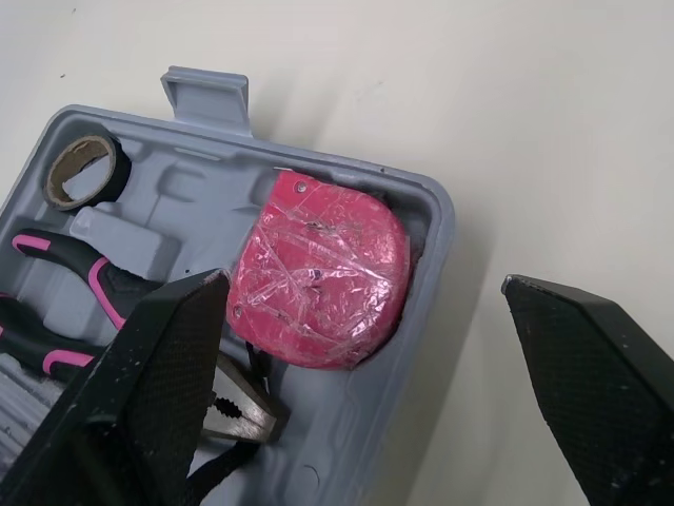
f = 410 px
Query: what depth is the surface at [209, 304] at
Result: approximately 0.087 metres
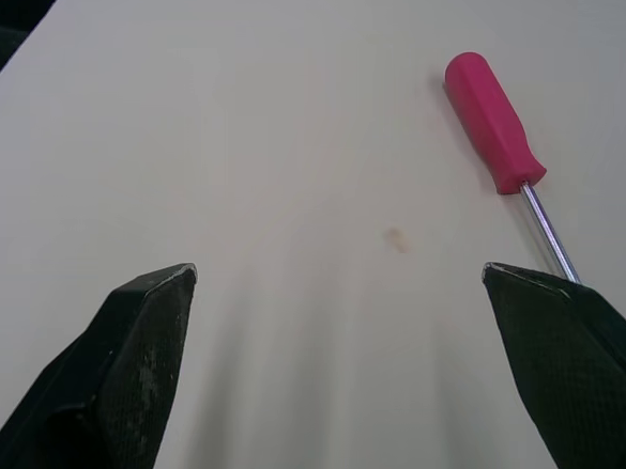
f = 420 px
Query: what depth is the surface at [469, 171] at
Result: approximately 0.209 metres
